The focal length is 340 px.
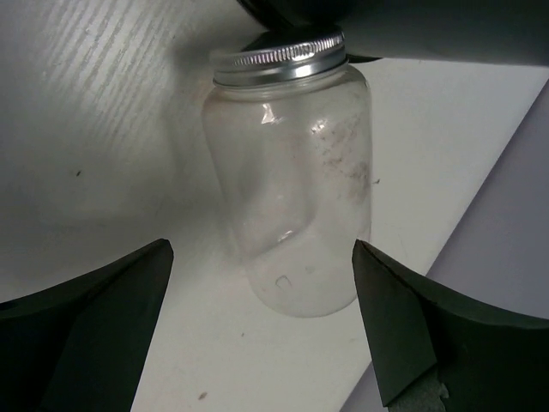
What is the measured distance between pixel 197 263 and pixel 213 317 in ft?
0.150

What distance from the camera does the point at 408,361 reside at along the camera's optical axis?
88mm

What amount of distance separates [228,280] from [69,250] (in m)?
0.094

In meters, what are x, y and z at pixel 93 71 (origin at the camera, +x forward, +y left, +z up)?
(0.131, 0.072, 0.055)

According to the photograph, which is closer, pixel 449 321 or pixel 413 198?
pixel 449 321

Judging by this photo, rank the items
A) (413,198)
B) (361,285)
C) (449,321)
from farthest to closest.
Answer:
(413,198)
(361,285)
(449,321)

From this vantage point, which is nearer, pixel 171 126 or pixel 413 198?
pixel 171 126

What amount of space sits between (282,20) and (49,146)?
0.370 ft

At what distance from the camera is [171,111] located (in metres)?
0.154

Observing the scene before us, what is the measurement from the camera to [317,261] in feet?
0.553

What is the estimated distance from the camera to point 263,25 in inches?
6.26

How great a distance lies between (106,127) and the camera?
14.2 cm

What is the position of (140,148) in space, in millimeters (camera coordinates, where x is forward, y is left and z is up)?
(153, 61, 29)

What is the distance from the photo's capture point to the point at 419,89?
0.797ft

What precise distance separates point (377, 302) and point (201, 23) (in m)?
0.135

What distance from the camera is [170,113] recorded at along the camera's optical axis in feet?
0.505

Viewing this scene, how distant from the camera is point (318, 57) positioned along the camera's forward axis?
0.367 ft
